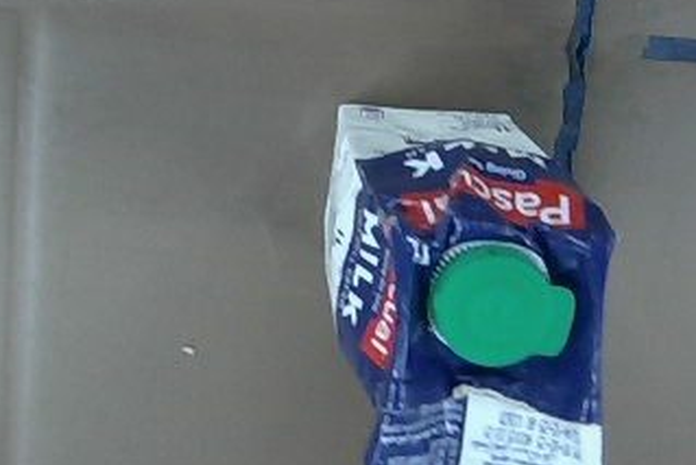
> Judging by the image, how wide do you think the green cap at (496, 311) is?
A gripper closing on the green cap at (496, 311) needs an opening of about 37 millimeters.
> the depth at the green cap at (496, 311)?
The green cap at (496, 311) sits 258 millimeters from the camera.
